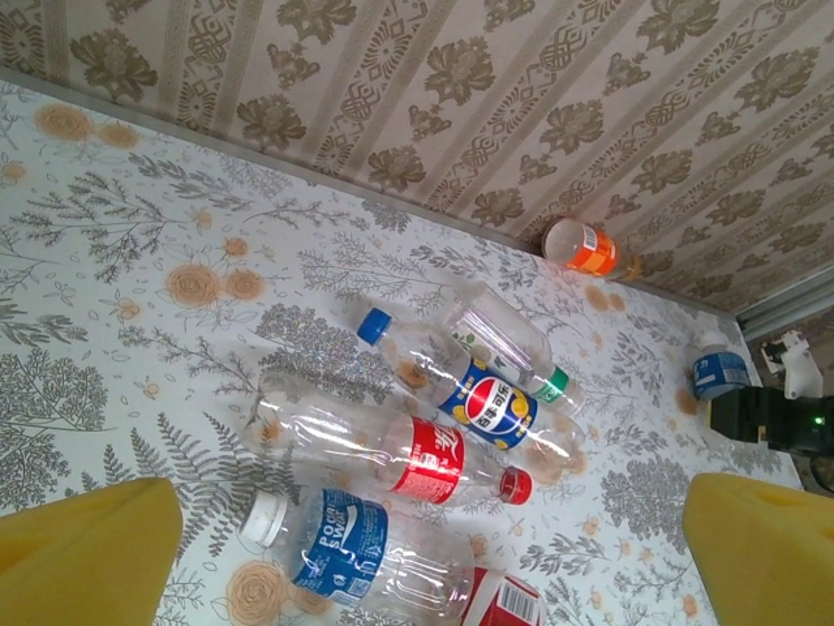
(1) Jaw opening for the white cap at [267, 509]?
Solution: 0.9 inches
(2) What's the distance between the green label at [554, 387] and the white cap at [267, 509]?
Solution: 11.6 inches
(3) Which of the green label at [554, 387] and the white cap at [267, 509] is at the front, depth-wise?
Solution: the white cap
